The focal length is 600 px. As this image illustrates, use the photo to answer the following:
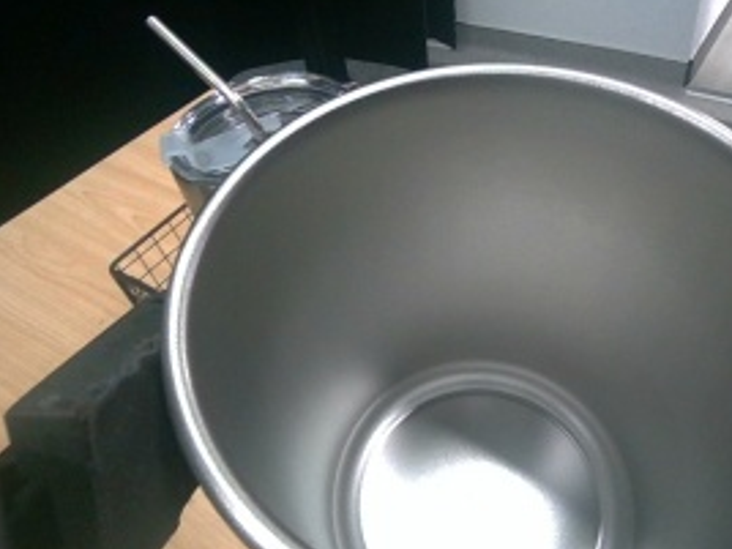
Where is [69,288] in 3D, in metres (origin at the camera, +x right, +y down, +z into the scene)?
(-0.223, 0.010, 0.484)

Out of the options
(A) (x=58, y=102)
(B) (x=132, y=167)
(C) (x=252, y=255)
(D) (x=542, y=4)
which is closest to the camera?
(C) (x=252, y=255)

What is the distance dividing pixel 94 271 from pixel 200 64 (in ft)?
0.903

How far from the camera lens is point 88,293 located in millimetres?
474

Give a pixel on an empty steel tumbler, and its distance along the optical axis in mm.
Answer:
[523, 353], 113 mm

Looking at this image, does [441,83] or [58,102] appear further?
[58,102]

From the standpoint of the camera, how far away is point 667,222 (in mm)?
87

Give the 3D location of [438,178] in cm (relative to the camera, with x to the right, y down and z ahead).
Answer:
(1.2, -1.6, 9.8)

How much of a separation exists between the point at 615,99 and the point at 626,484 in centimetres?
6.3

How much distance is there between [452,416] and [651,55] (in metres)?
1.827

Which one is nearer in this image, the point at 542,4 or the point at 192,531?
the point at 192,531

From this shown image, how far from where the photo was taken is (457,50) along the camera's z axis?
198.8 centimetres

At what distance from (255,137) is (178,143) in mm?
32

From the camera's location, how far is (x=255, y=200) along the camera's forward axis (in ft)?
0.273

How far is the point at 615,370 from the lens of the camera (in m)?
0.099

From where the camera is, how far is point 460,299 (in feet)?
0.361

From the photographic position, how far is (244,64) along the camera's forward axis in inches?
59.87

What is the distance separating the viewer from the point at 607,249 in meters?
0.095
